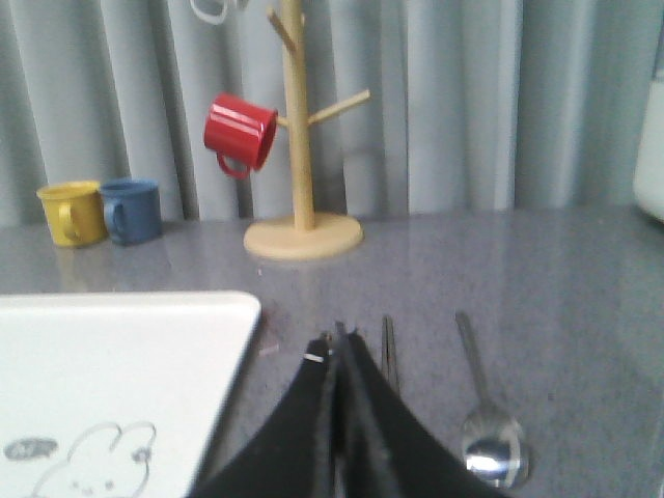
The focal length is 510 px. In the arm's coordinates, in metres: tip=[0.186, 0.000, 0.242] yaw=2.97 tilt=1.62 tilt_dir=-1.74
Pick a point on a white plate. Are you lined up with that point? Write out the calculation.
White plate: pixel (116, 381)
Going straight down, the gripper lands: below the picture
Gap right in the picture ~ -0.169 m
Gap up in the picture ~ 0.213 m
Picture right, in the arm's axes = (cos(yaw), sin(yaw)) = (cos(2.97), sin(2.97)) = (-0.985, 0.171)
Picture up, in the arm's axes = (-sin(yaw), cos(yaw)) = (-0.171, -0.985)
Move = gap right * picture right + gap up * picture up = -0.169 * (-0.985, 0.171) + 0.213 * (-0.171, -0.985) = (0.130, -0.239) m
Goal = tip + move = (0.186, 0.000) + (0.130, -0.239) = (0.316, -0.239) m
Length of the move = sqrt(0.130**2 + (-0.239)**2) = 0.272 m
Lined up (within 0.02 m)? 0.272 >= 0.02, so no
